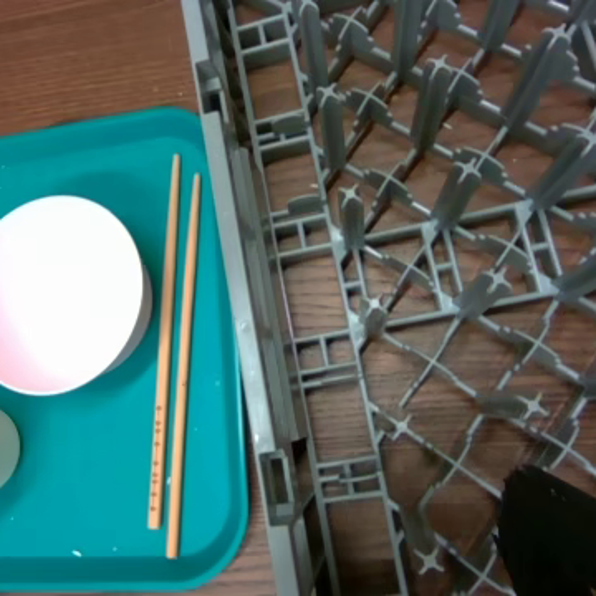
Measured sideways from the fingers, the position of the bowl at 55,288 is 127mm left.
In the pointing direction, the distance still to close between the jaws and the dish rack at 492,163 is 225mm.
With respect to the gripper tips, the lateral displacement of the dish rack at 492,163 is 134mm right.
